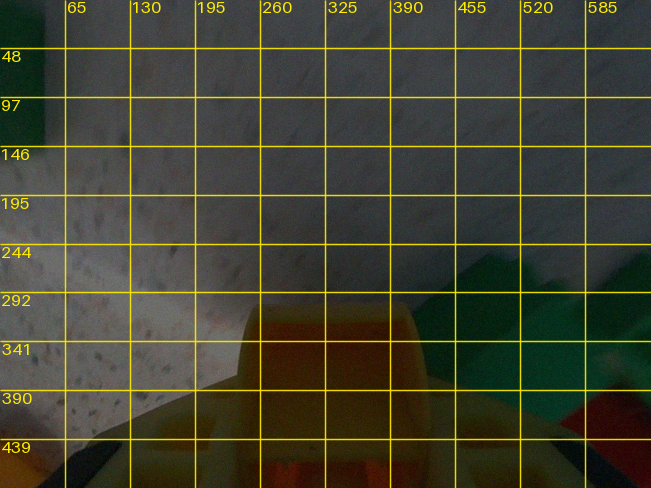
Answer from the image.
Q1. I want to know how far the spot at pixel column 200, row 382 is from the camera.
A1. 12.1 centimetres

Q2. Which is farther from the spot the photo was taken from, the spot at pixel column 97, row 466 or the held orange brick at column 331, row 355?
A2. The held orange brick at column 331, row 355

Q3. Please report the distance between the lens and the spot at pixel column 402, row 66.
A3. 10.0 centimetres

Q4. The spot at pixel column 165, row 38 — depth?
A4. 9.3 centimetres

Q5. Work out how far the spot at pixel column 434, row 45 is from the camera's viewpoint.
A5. 10.0 centimetres

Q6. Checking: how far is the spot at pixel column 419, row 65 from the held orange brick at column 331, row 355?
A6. 7.4 centimetres

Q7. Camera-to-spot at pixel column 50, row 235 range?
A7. 10.3 centimetres

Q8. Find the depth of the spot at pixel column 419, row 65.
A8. 10.1 centimetres

